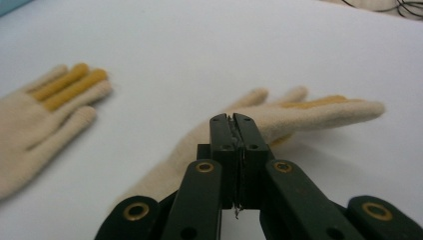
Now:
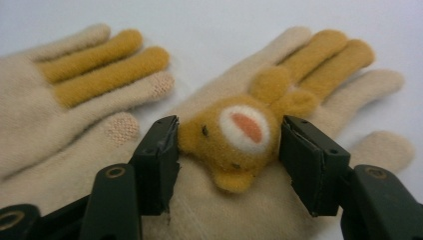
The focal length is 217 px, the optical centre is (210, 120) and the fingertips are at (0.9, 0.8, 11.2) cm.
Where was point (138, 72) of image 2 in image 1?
[88, 84]
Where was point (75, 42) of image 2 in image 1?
[47, 77]
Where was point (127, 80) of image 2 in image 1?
[83, 90]
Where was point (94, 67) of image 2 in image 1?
[62, 88]
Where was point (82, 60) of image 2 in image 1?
[54, 86]
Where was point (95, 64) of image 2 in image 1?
[62, 86]
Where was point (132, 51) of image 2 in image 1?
[83, 75]
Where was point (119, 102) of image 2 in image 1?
[81, 102]
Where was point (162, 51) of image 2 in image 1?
[100, 70]
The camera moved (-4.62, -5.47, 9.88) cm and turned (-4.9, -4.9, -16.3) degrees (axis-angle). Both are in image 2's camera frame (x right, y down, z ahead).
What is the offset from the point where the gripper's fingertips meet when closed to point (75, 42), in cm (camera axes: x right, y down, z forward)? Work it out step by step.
Match in image 1: (47, 77)
Lens distortion: small, but the parallax is too slight for a reliable depth
Depth by eye ≈ 13.2 cm
Right of the camera = (x − centre x) × depth / focal length = (75 − 210) × 13.2 / 217 = -8.2 cm
Down from the camera = (y − centre y) × depth / focal length = (42 − 120) × 13.2 / 217 = -4.7 cm
From the fingertips = (right, down, depth) − fingertips = (-8.2, -4.7, 13.2) − (0.9, 0.8, 11.2) = (-9.1, -5.5, 2.0) cm
Would the fingertips close on that exact spot? no
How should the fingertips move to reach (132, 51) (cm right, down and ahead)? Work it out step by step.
Match in image 1: (83, 75)
Lens distortion: small, but the parallax is too slight for a reliable depth
Depth by eye ≈ 14.0 cm
Right of the camera = (x − centre x) × depth / focal length = (132 − 210) × 14.0 / 217 = -5.0 cm
Down from the camera = (y − centre y) × depth / focal length = (51 − 120) × 14.0 / 217 = -4.5 cm
From the fingertips = (right, down, depth) − fingertips = (-5.0, -4.5, 14.0) − (0.9, 0.8, 11.2) = (-5.9, -5.3, 2.8) cm
Would the fingertips close on that exact spot? no
